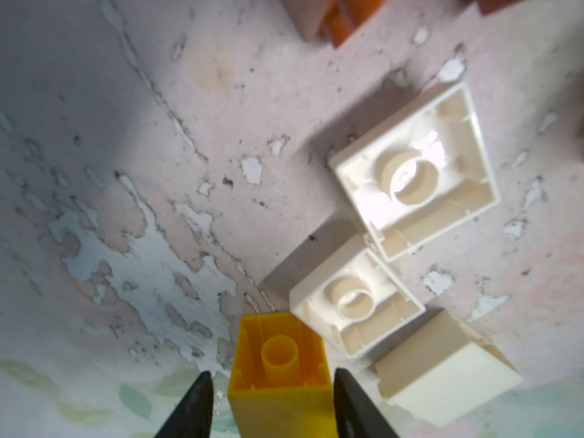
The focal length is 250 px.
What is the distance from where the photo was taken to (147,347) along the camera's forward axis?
0.331ft

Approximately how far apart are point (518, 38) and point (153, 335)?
0.484ft

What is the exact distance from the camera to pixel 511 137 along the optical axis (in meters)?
0.08

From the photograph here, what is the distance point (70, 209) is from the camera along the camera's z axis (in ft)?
0.25

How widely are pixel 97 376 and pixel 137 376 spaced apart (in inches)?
0.78

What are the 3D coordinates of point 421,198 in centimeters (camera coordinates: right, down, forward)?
(3.6, -0.5, 7.3)

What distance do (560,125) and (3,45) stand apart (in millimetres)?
149

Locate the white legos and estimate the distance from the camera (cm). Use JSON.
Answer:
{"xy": [413, 171], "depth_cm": 7.3}

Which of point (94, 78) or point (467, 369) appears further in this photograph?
point (467, 369)

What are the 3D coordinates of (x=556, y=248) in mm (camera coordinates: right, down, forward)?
(90, 10, 92)

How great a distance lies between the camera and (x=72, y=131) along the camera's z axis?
68 mm

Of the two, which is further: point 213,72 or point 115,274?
point 115,274

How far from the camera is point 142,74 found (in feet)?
0.21

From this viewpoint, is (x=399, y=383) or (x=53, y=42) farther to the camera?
(x=399, y=383)

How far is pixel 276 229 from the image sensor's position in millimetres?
83

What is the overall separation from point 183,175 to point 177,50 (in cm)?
3.0

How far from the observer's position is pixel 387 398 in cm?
9.9

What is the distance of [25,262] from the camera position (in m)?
0.08
